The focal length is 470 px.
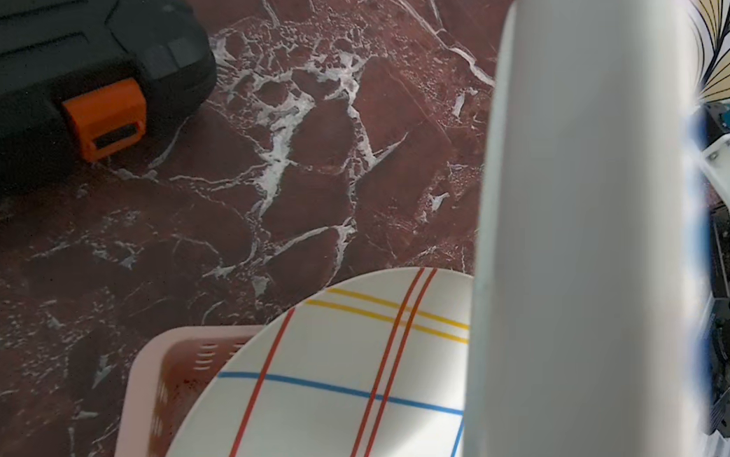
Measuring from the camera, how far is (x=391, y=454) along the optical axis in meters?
0.285

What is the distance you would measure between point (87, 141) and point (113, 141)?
1.7 cm

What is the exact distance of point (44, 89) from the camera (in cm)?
28.0

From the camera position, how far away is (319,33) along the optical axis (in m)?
0.448

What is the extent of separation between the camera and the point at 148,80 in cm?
30.6

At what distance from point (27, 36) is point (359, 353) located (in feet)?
0.736

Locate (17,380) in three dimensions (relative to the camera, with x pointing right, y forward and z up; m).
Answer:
(-0.173, 0.302, -0.074)

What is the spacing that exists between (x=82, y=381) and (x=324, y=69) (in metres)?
0.272

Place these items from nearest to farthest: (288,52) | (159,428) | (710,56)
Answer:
(159,428), (288,52), (710,56)

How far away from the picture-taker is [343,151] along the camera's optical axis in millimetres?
415

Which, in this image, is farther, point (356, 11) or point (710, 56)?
point (710, 56)

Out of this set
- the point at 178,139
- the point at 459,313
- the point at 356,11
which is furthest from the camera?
the point at 356,11

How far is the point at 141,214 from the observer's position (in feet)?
1.146

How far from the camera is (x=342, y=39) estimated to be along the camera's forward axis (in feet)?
1.488

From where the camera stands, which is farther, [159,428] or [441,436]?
[441,436]

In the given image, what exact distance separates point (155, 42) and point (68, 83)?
0.156 ft

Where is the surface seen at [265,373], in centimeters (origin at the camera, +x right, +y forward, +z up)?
(-4.6, 25.9, -6.8)

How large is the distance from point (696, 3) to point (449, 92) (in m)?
0.435

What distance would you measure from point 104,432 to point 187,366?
8.3 cm

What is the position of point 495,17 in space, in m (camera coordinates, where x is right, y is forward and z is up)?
(0.158, 0.545, 0.239)

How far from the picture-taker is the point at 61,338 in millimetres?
314

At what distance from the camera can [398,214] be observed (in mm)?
410

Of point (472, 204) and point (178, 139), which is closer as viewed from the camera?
point (178, 139)
